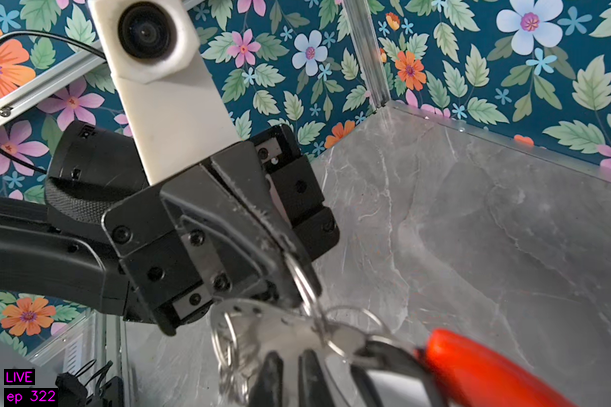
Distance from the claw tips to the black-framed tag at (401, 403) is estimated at 33 mm.
